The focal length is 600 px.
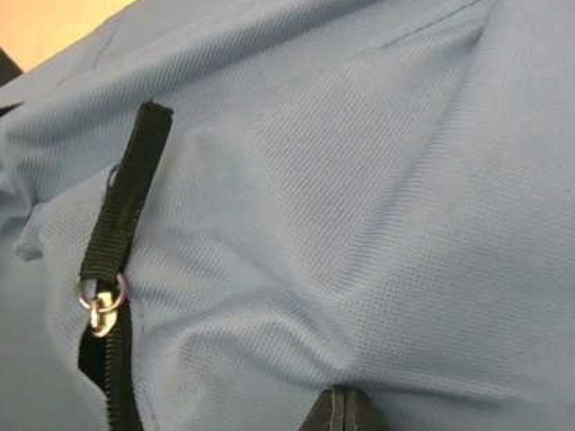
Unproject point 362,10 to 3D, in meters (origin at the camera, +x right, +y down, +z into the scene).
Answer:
(0.022, -0.058, 0.174)

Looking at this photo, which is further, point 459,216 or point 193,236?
point 193,236

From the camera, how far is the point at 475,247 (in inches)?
5.14

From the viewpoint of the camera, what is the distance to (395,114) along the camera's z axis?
0.511 feet

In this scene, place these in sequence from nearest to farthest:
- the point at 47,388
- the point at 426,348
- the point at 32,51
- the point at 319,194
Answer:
the point at 426,348 → the point at 319,194 → the point at 47,388 → the point at 32,51

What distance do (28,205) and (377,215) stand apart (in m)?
0.123

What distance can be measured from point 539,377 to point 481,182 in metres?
0.047

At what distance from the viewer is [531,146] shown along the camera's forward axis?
13.3 centimetres

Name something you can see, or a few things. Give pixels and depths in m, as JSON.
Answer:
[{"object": "bag fabric", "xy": [532, 218], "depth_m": 0.129}]

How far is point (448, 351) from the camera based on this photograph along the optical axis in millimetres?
132

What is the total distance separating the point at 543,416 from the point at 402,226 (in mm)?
55

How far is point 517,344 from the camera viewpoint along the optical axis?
131 mm

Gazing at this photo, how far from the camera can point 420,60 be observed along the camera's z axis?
6.27 inches

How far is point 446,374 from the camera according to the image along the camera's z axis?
13.3 cm

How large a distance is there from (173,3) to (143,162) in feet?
0.216

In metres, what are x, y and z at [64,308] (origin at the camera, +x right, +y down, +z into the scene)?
(-0.066, 0.028, 0.185)

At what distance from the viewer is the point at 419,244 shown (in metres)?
0.133

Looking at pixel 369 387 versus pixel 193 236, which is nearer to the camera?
pixel 369 387
